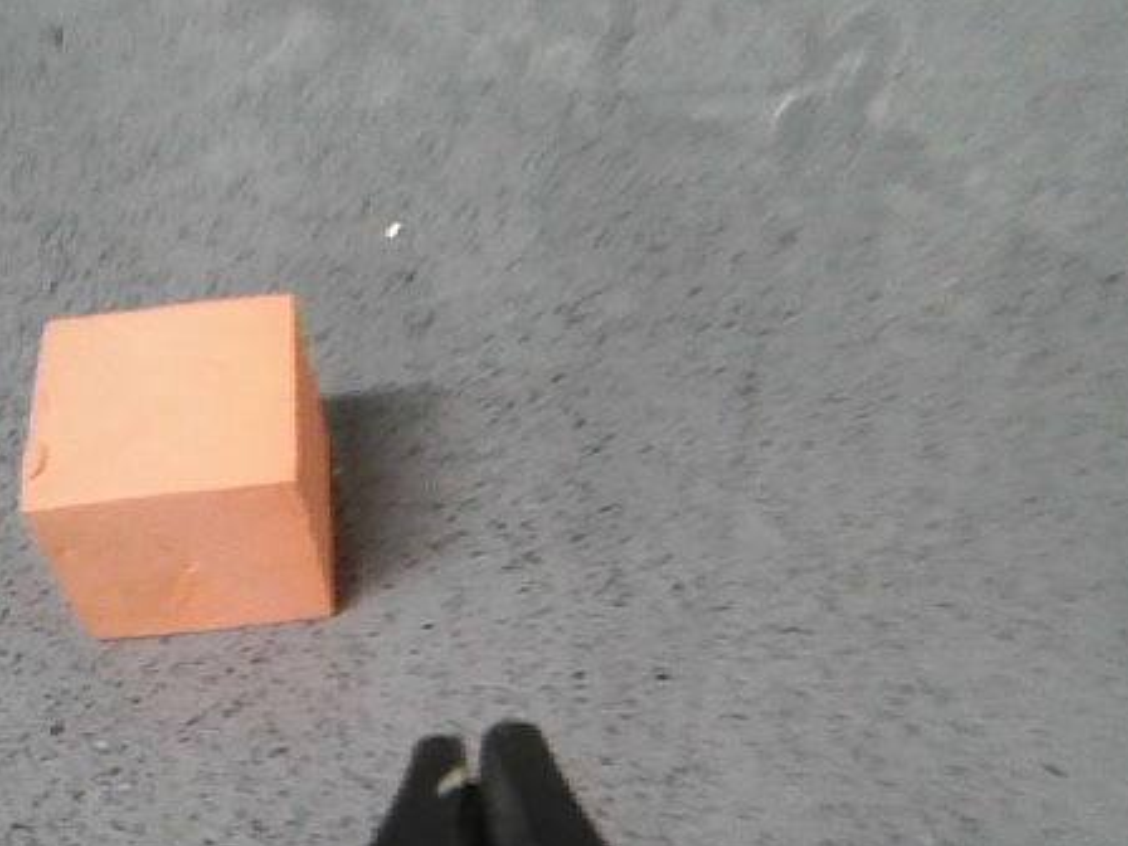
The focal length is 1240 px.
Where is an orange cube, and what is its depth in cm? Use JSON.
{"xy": [174, 464], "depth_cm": 27.9}
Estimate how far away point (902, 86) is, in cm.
44.5
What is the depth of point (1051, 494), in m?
0.335
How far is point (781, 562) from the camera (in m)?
0.325
